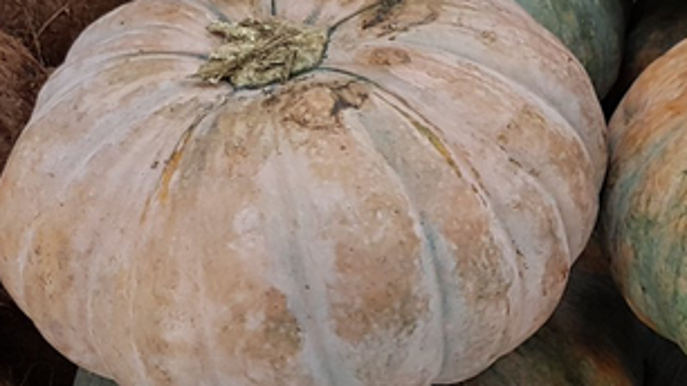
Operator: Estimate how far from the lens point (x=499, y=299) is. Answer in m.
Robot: Somewhere near 0.759m.
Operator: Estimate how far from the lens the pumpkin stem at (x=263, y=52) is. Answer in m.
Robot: Somewhere near 0.780m.
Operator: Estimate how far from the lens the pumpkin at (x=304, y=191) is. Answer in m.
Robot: Somewhere near 0.728m.
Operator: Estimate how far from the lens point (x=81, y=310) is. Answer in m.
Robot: Somewhere near 0.746m.
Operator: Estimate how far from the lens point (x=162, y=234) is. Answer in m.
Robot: Somewhere near 0.729m.
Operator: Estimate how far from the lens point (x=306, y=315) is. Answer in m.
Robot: Somewhere near 0.728m.
